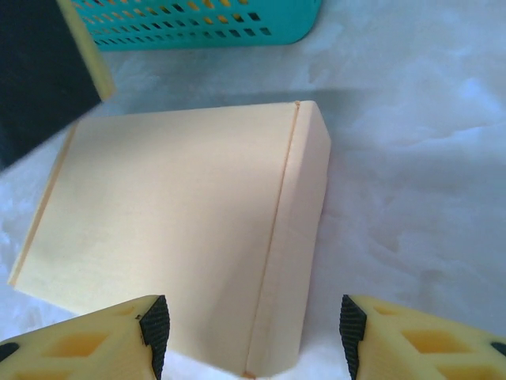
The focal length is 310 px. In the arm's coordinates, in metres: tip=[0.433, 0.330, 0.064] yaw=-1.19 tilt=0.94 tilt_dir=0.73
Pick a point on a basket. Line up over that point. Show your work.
Basket: at (120, 24)
Where the gripper would land: (267, 312)
Gap right in the image ≈ -0.099 m
Gap up in the image ≈ 0.182 m
Image right, in the arm's axes = (cos(yaw), sin(yaw)) = (cos(-1.19), sin(-1.19)) = (0.372, -0.928)
Image up, in the arm's axes = (-sin(yaw), cos(yaw)) = (0.928, 0.372)
Move = gap right × image right + gap up × image up = -0.099 × (0.372, -0.928) + 0.182 × (0.928, 0.372) = (0.132, 0.160) m
Target = tip + move = (0.433, 0.330) + (0.132, 0.160) = (0.565, 0.490) m
Distance to move = √(0.132² + 0.160²) = 0.207 m
Lined up before the move (within 0.02 m)? 0.207 ≥ 0.02, so no
